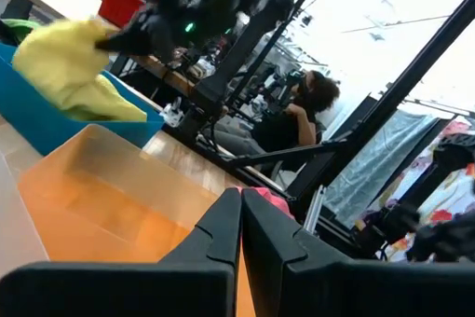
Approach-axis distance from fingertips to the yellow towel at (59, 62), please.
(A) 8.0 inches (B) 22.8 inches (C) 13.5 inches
C
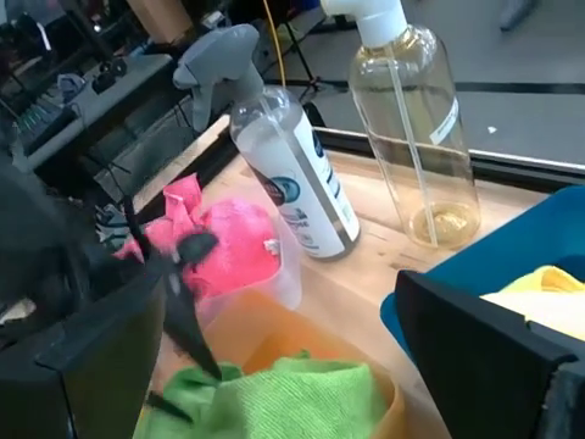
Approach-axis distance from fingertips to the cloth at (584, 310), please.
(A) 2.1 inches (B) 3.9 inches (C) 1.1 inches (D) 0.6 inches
B
